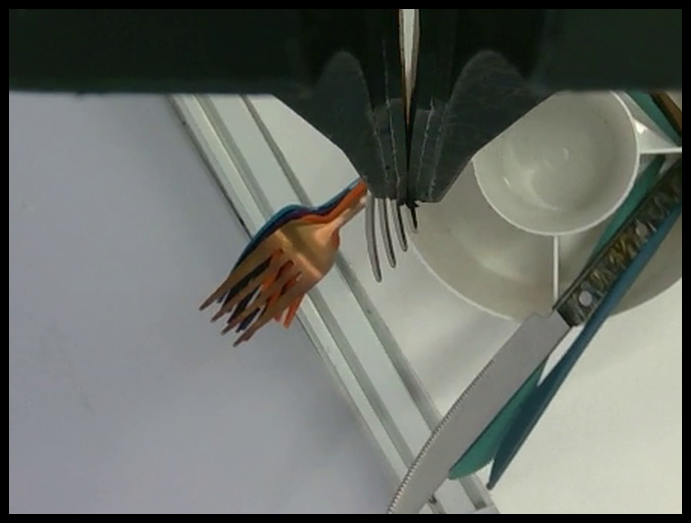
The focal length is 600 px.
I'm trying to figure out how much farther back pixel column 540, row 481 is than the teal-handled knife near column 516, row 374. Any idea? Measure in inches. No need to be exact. 5 in
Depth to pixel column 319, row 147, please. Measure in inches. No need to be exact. 15 in
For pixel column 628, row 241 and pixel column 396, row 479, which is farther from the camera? pixel column 396, row 479
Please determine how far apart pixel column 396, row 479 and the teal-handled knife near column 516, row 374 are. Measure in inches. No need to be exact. 9 in
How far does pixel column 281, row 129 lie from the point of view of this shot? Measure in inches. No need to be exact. 15 in
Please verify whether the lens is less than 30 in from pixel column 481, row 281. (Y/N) Y
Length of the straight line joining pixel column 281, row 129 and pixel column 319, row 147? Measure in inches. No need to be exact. 1 in
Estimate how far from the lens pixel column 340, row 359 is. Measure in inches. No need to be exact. 17 in
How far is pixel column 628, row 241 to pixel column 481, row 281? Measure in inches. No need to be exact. 3 in
